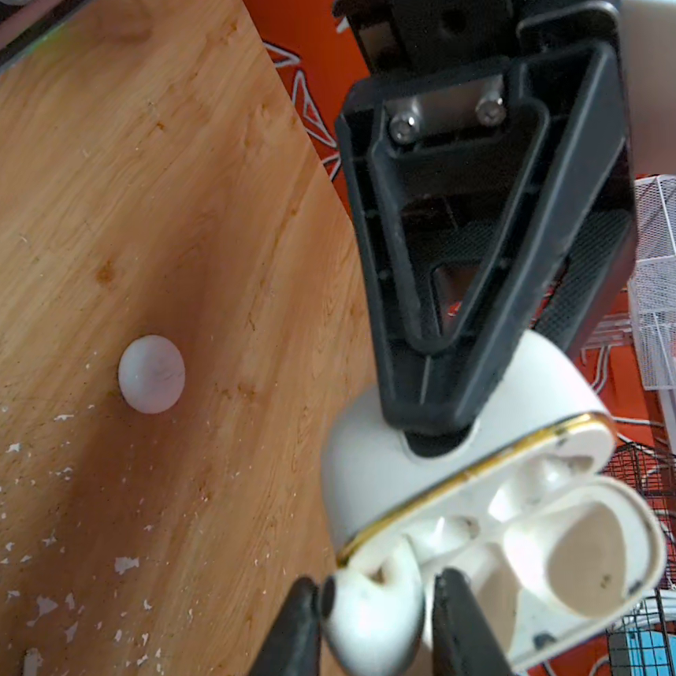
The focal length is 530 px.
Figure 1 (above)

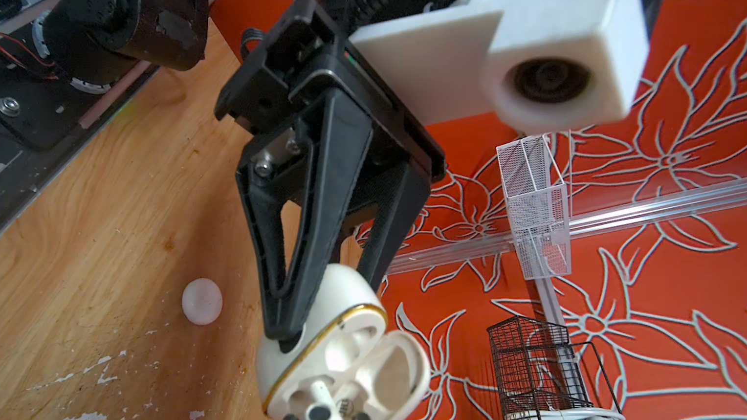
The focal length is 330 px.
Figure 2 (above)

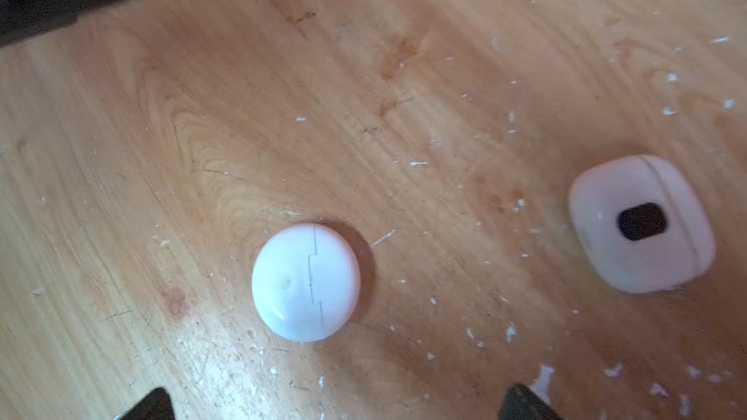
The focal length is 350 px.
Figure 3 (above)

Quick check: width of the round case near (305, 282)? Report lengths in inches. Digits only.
1.9
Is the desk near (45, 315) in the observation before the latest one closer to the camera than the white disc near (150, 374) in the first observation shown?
Yes.
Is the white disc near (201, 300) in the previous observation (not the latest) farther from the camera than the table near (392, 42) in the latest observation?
Yes.
